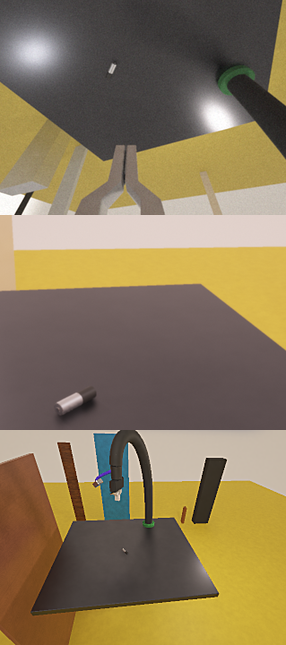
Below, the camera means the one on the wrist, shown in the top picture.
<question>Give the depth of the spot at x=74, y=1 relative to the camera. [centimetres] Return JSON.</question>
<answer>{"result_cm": 26.9}</answer>
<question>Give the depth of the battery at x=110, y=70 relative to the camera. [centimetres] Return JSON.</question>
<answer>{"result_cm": 35.7}</answer>
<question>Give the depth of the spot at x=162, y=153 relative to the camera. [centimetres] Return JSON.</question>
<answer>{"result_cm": 236.0}</answer>
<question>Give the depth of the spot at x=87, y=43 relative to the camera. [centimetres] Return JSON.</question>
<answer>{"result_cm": 32.5}</answer>
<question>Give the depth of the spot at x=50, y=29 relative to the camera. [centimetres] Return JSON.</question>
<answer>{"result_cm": 30.1}</answer>
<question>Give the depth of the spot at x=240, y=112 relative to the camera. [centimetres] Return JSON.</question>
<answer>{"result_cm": 49.0}</answer>
